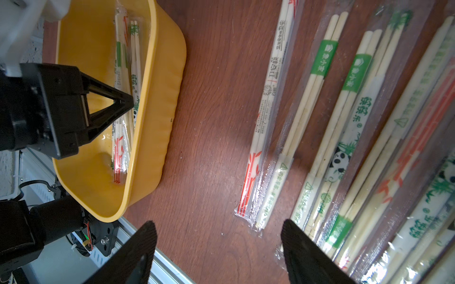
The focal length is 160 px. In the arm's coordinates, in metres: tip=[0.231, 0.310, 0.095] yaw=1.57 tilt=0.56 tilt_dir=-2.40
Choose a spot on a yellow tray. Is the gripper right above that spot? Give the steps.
Yellow tray: at (86, 40)
Where the gripper would land: (252, 187)
Gap right in the picture ≈ -0.240 m
Gap up in the picture ≈ 0.175 m
Picture right, in the arm's axes = (cos(yaw), sin(yaw)) = (cos(1.57), sin(1.57)) = (0.001, 1.000)
Picture up, in the arm's axes = (-sin(yaw), cos(yaw)) = (-1.000, 0.001)
Move = gap right * picture right + gap up * picture up = -0.240 * (0.001, 1.000) + 0.175 * (-1.000, 0.001) = (-0.175, -0.240) m
New position = tip + move = (0.231, 0.310) + (-0.175, -0.240) = (0.056, 0.070) m
Distance to move = sqrt((-0.175)^2 + (-0.240)^2) = 0.297 m
Lined up (within 0.02 m)? 0.297 >= 0.02, so no
